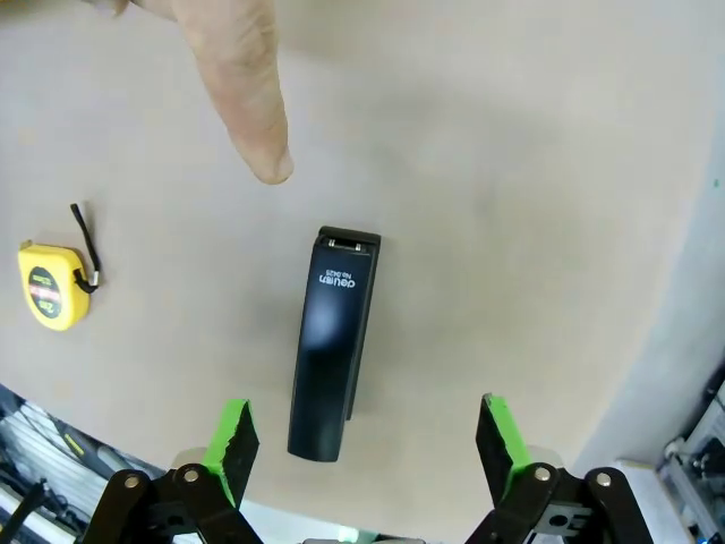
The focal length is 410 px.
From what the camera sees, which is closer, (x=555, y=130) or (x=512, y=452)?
(x=512, y=452)

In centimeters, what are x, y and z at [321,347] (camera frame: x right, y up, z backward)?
(-1.9, -3.0, -18.7)

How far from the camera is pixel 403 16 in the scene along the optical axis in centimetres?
17.4

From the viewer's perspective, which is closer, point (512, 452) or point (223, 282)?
point (512, 452)

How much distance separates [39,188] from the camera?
8.73 inches

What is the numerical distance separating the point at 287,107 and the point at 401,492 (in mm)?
267

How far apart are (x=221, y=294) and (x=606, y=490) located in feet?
0.704

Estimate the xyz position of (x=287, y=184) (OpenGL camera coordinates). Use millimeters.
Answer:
(-40, 51, -209)

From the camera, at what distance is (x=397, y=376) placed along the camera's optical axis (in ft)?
0.793

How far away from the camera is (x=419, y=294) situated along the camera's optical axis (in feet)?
0.730

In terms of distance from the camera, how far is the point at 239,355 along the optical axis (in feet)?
0.810

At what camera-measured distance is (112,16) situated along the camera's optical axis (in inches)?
7.08

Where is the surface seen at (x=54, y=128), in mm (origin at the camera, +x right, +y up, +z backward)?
(-206, 102, -206)

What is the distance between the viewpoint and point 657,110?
173 mm

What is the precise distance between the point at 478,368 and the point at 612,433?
1504 millimetres

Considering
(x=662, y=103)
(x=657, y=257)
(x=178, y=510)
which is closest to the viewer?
(x=178, y=510)

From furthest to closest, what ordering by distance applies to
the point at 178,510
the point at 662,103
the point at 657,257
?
the point at 657,257 > the point at 662,103 > the point at 178,510

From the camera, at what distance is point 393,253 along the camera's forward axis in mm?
216

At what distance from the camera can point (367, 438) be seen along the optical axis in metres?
0.260

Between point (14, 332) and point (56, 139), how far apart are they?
7.33 inches

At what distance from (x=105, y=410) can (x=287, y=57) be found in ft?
0.976

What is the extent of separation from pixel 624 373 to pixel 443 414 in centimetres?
12.6
